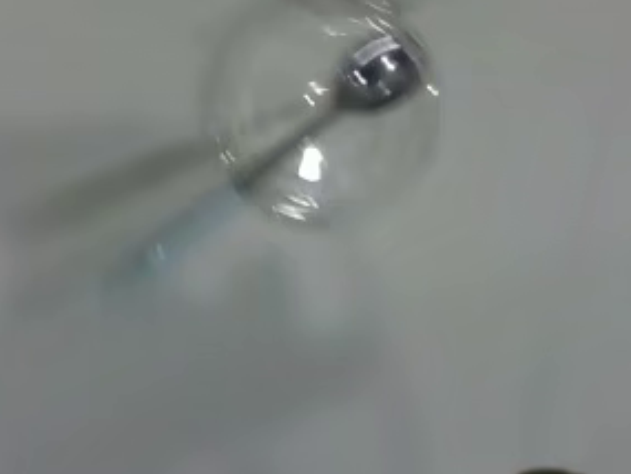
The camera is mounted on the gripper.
Operator: distance camera the point at <430, 29>
I need it in centimeters. Leave out the unit.
Robot: 51
Operator: How far into the scene is the point at <441, 368>, counting from the camera? I need it in centimeters. Leave out the unit.
Robot: 52
Operator: Tell me the distance from the viewpoint to the point at <490, 149>. I need it in centimeters. Leave out the unit.
Robot: 51
Operator: How much distance separates the camera from the point at <308, 116>? I need it in centimeters. Leave out the unit.
Robot: 50
Operator: So how far away from us is the point at <497, 187> in this picture? I need it in centimeters. Leave out the unit.
Robot: 52
Operator: Find the depth of the point at <333, 9>. I need it in centimeters. Leave out the unit.
Robot: 50
